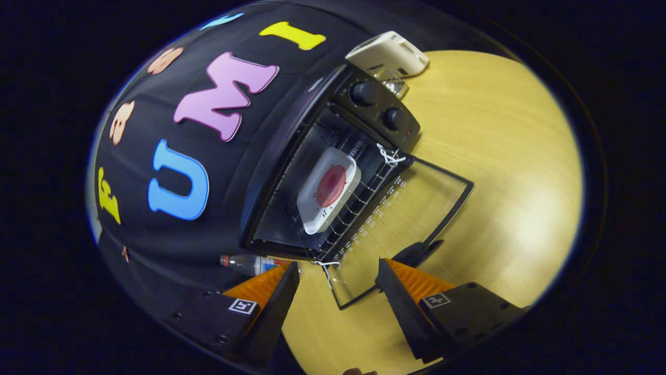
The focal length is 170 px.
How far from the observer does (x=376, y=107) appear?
19.7cm

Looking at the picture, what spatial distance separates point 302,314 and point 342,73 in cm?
57.1

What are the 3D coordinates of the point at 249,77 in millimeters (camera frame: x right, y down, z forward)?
(-316, -482, 404)

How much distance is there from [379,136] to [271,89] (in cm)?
50.6

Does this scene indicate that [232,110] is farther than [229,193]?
No

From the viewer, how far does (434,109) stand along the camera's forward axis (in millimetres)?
259

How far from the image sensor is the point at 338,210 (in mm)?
267

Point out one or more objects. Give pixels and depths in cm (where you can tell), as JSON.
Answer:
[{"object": "white tray", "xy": [312, 215], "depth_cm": 30.1}, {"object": "plastic bottle", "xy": [250, 264], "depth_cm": 33.1}, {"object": "toaster oven", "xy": [333, 172], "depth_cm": 29.7}, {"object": "tabletop", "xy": [509, 172]}]

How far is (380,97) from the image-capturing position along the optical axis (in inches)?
7.21

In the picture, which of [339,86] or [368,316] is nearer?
[339,86]

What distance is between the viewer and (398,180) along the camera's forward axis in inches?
11.03

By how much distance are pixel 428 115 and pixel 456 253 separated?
0.284 metres

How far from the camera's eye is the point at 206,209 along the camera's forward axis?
555mm

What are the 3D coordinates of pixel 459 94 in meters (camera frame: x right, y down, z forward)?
(0.244, -0.230, 0.214)

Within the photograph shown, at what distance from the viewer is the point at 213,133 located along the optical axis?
17.76 inches

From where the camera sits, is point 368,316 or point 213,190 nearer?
point 368,316

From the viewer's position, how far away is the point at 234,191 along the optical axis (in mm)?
584

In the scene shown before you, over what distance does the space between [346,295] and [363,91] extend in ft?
1.218
